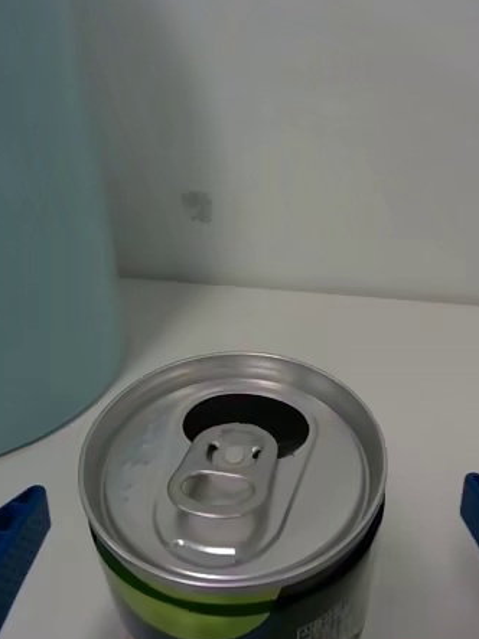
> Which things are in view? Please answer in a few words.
Drink can, blue-green rounded object, blue gripper tips, white surface, pale wall
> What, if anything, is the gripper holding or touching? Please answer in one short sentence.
The gripper does not appear to be holding or touching anything.
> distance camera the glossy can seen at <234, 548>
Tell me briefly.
Close to 8.3 cm.
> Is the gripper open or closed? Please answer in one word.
Open
